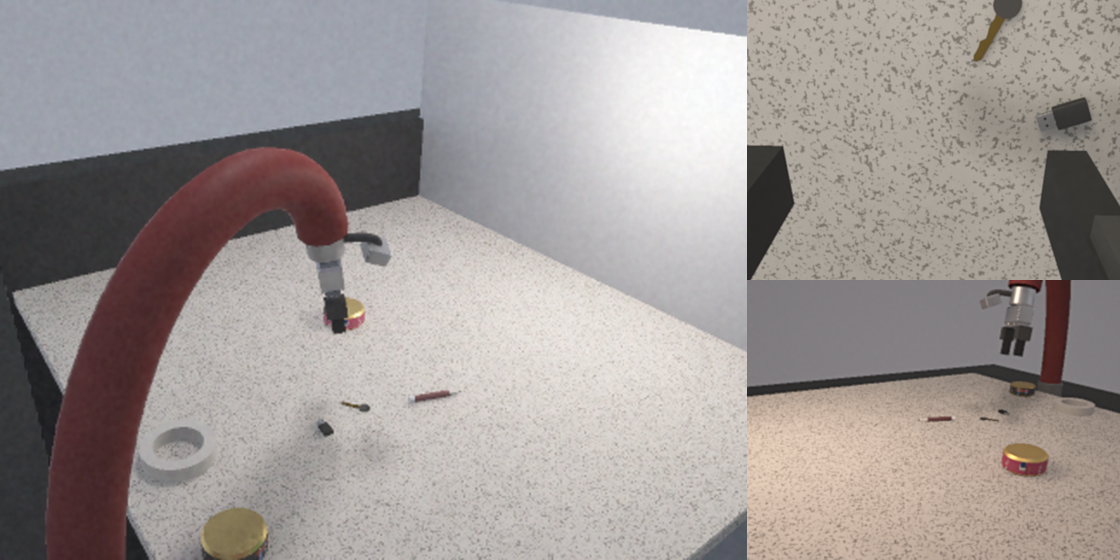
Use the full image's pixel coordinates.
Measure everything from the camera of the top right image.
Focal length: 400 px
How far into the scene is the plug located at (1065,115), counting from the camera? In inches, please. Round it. I'd say 11 in.
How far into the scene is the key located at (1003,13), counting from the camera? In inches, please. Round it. I'd say 10 in.
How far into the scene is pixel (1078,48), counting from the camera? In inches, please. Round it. I'd say 11 in.
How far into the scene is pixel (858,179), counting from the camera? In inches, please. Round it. I'd say 13 in.
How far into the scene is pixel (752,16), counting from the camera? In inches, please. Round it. I'd say 12 in.
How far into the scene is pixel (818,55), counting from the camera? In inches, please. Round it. I'd say 12 in.
